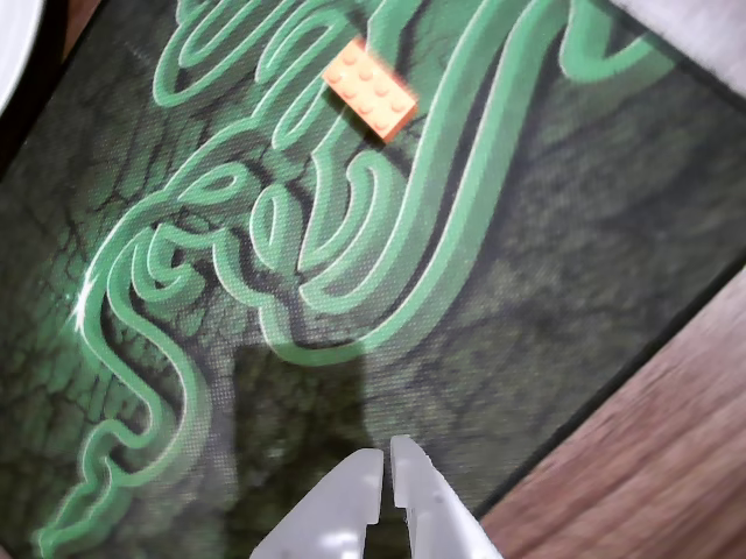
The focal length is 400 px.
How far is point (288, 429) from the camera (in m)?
0.177
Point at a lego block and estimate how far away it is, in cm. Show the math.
Location: (368, 87)
Edges: (338, 54), (406, 124)
Span in the image = √((406 − 338)² + (124 − 54)²) = 98 px
Physical span ≈ 3.6 cm
Distance from the camera = focal length × physical span ÷ span in the image = 400 × 3.6 ÷ 98 = 14.7 cm
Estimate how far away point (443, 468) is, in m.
0.163
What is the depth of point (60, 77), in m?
0.196
